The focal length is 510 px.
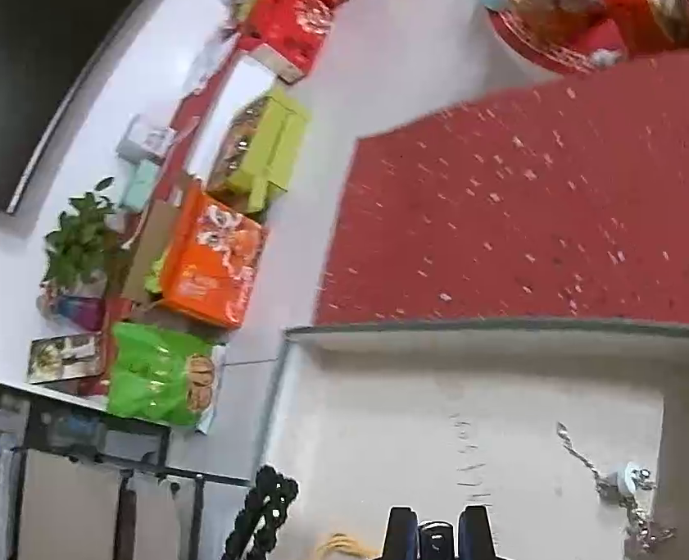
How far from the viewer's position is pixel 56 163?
1.533m

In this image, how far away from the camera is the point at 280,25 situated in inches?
72.15

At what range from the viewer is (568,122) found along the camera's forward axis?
24.1cm

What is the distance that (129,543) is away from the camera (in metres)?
1.042

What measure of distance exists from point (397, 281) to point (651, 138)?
0.153 metres

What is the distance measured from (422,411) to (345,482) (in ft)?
0.187

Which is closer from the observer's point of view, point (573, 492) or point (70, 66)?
point (573, 492)

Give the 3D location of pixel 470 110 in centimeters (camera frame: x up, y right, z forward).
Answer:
(10.9, 7.3, 29.7)

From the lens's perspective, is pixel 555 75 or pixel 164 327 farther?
pixel 164 327

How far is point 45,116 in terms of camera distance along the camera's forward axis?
1.395m

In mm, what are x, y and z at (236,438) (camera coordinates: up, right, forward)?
(-404, -296, 1272)

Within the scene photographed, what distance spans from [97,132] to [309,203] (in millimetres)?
910

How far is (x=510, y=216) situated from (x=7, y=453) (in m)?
1.271

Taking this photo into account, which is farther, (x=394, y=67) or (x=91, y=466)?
(x=394, y=67)

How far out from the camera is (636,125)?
8.36 inches

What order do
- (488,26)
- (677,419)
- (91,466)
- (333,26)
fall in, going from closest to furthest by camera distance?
1. (677,419)
2. (91,466)
3. (488,26)
4. (333,26)

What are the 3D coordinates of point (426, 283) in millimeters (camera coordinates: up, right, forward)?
(-1, 42, 261)

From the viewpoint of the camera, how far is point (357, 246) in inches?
12.17

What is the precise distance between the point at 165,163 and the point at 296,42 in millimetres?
713

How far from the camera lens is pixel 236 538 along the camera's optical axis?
182 mm

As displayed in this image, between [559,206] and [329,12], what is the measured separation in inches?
85.44

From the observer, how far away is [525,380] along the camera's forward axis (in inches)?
7.61

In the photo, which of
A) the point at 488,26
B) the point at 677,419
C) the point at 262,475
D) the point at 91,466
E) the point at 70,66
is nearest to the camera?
the point at 677,419
